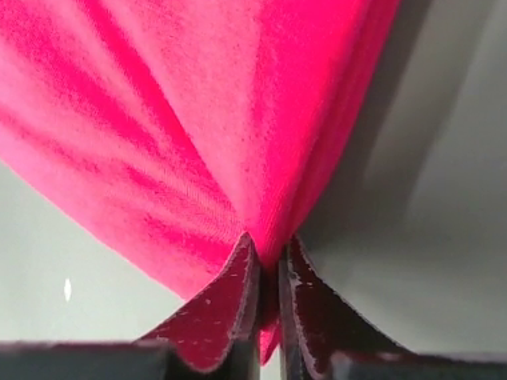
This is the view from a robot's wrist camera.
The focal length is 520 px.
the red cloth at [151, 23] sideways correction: left: 3.3 centimetres
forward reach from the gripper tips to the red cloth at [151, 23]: 4.2 centimetres
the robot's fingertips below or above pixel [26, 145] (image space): below
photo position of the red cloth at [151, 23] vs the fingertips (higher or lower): higher
